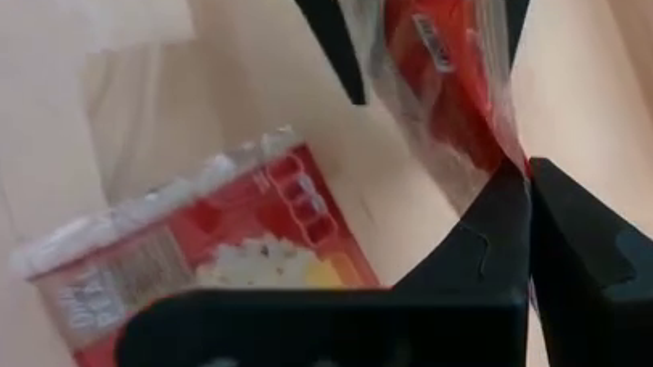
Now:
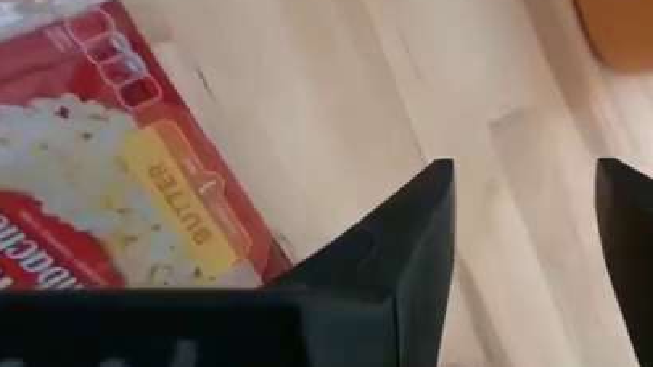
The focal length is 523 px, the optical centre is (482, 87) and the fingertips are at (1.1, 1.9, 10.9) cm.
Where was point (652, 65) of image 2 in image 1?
out of view
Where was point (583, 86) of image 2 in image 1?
out of view
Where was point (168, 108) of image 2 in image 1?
[341, 242]
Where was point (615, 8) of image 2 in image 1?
out of view
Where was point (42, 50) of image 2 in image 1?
[250, 193]
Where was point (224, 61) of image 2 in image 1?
[384, 194]
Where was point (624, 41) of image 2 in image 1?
out of view
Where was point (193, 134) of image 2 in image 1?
[359, 264]
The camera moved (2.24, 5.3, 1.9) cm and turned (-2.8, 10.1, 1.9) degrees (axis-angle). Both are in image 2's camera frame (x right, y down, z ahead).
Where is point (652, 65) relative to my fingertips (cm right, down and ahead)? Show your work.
Same point in image 1: out of view, so can't triangulate
Depth ≈ 35.5 cm
Right of the camera = (x − centre x) × depth / focal length = (652 − 482) × 35.5 / 523 = 11.5 cm
Down from the camera = (y − centre y) × depth / focal length = (65 − 87) × 35.5 / 523 = -1.5 cm
Offset = (right, down, depth) − fingertips = (11.5, -1.5, 35.5) − (1.1, 1.9, 10.9) = (10.4, -3.4, 24.6) cm
If I closed now, would that point be between the fingertips? no
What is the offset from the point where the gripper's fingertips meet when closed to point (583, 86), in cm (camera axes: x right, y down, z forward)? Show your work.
Same point in image 1: out of view, so can't triangulate
Depth ≈ 36.1 cm
Right of the camera = (x − centre x) × depth / focal length = (583 − 482) × 36.1 / 523 = 7.0 cm
Down from the camera = (y − centre y) × depth / focal length = (86 − 87) × 36.1 / 523 = -0.1 cm
Offset = (right, down, depth) − fingertips = (7.0, -0.1, 36.1) − (1.1, 1.9, 10.9) = (5.9, -2.0, 25.2) cm
If I closed now, would that point be between the fingertips? no
